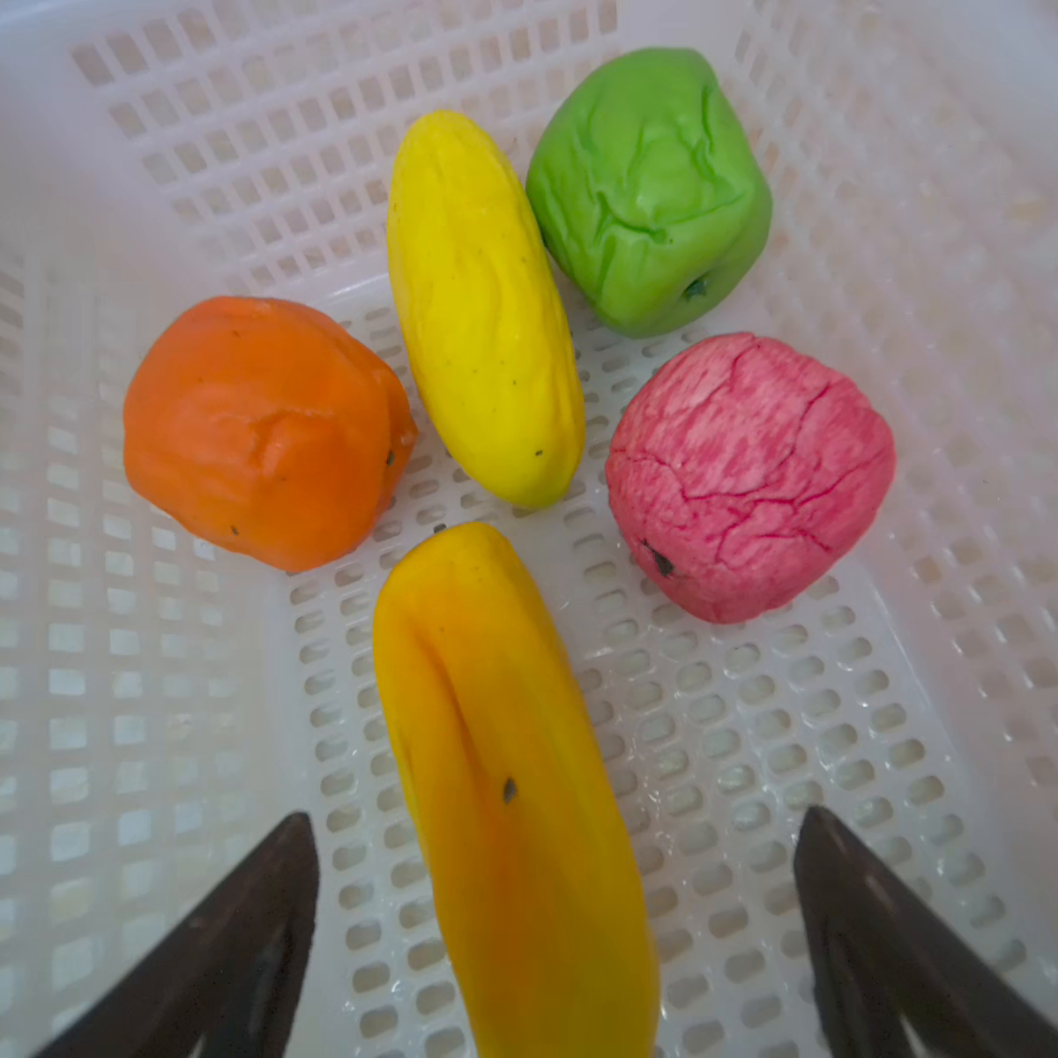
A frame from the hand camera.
Operator: Splitting the picture with one vertical line so the mottled pink fruit at (748, 468) and the yellow fruit at (484, 324) land on different sides, which side gets the mottled pink fruit at (748, 468): left or right?
Robot: right
Operator: If paper is unrolled rightward across the image from beyond both, which of the mottled pink fruit at (748, 468) or the yellow fruit at (484, 324) vanishes under it second?
Robot: the mottled pink fruit
